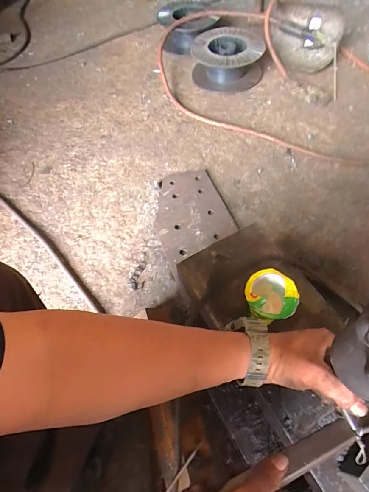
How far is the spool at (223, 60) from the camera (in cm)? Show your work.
Endpoints: (190, 50), (265, 50)
True size ≈ 28.5 cm
Size in pixels = 265 - 190 = 75 px
Focal length ≈ 300 px
Depth = focal length × true size / size in pixels = 300 × 28.5 / 75 = 114.0 cm
